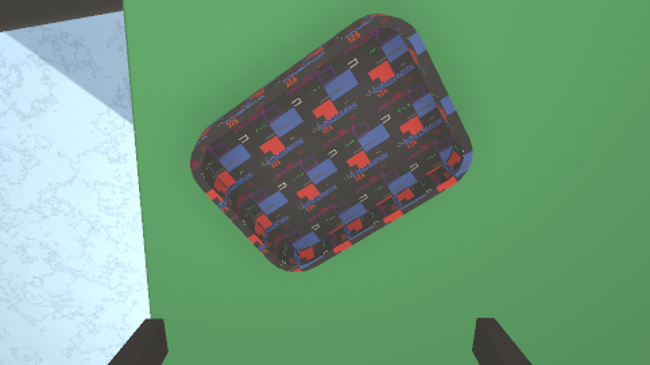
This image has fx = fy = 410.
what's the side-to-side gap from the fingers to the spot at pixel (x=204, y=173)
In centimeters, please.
9.1 centimetres to the left

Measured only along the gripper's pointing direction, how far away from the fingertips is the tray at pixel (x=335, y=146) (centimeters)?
23.0 centimetres

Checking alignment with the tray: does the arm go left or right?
Right

